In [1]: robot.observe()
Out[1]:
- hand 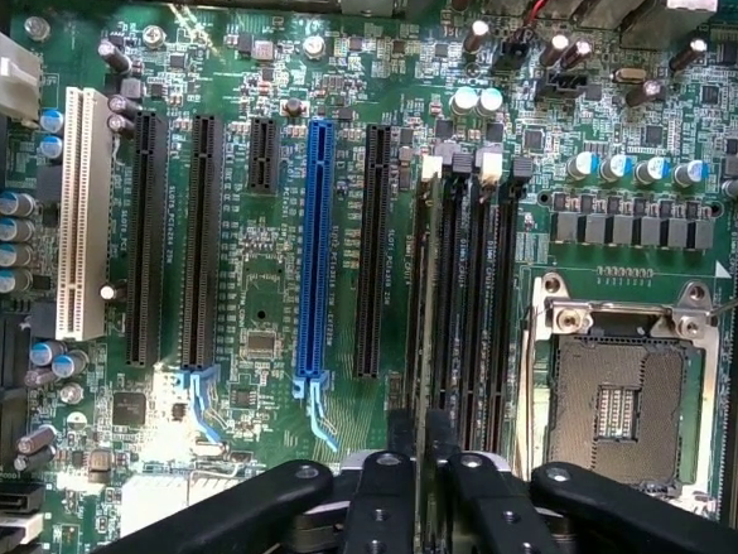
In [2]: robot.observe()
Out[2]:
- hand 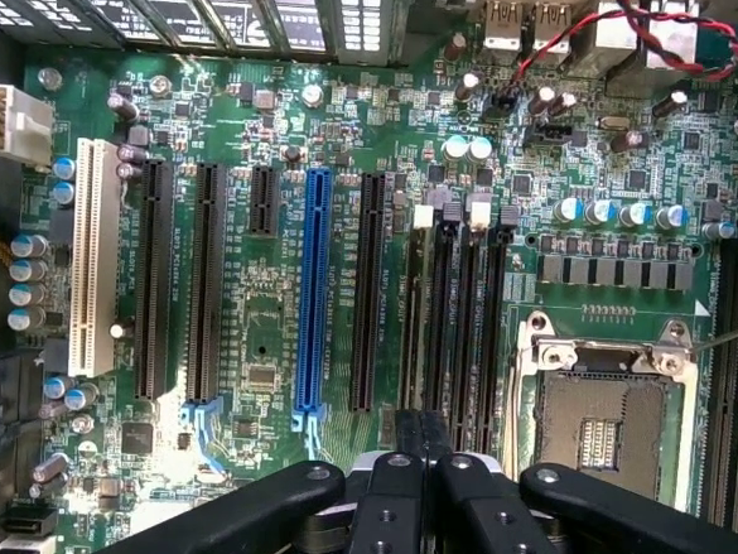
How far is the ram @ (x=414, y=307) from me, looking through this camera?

190 millimetres

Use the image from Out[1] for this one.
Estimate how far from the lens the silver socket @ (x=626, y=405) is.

183 millimetres

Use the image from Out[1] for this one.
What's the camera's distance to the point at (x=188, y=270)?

174 millimetres

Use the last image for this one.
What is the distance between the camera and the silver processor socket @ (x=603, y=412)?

192 millimetres

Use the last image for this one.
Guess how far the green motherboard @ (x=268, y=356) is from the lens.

192 millimetres

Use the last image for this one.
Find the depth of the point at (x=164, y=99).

190 millimetres

